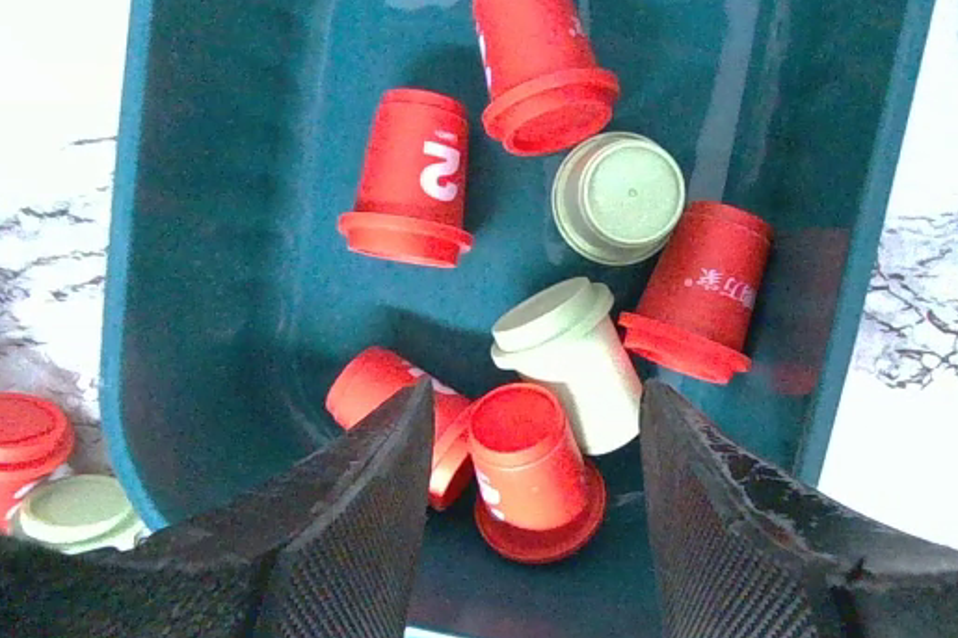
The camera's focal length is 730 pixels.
Operator: which way from the orange cup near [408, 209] is the gripper in the image, left or right?
Robot: right
Operator: If the orange cup were picked up and set down at the red coffee capsule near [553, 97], which way would it have moved across the image: left or right?
Robot: right
Operator: After the gripper moves 3 centimetres in its pointing direction, are the fingertips short of the point level with the orange cup?
Robot: yes
